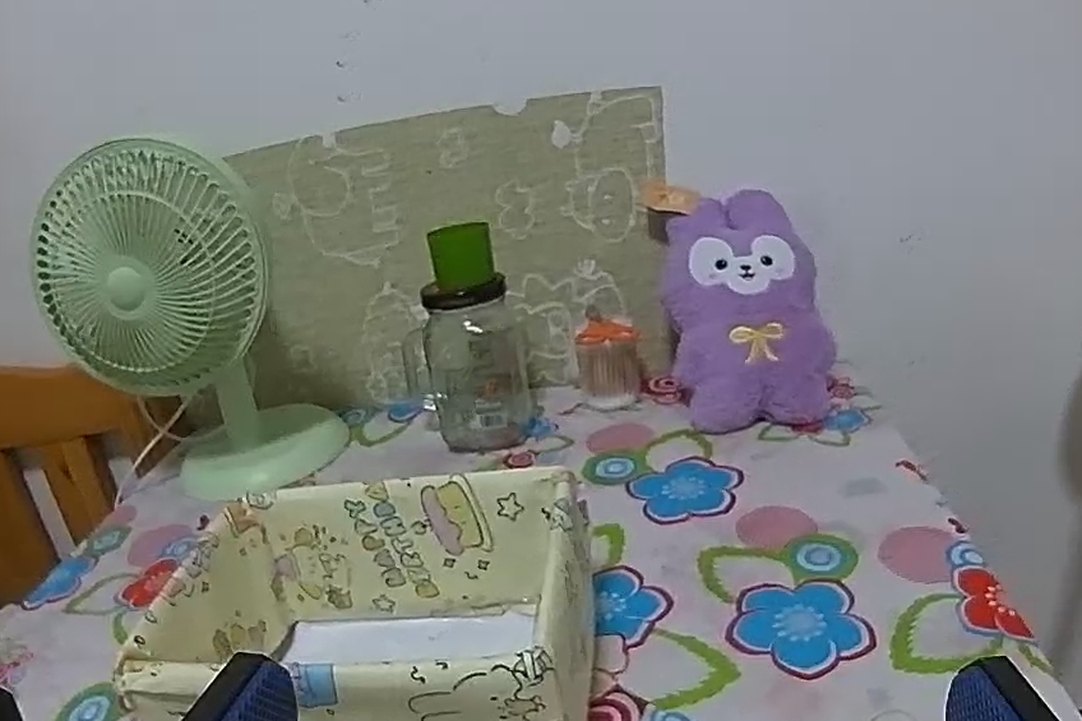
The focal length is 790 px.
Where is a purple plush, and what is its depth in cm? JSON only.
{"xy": [755, 350], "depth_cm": 62.6}
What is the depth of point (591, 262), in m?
0.741
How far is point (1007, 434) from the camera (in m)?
0.815
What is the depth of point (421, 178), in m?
0.704
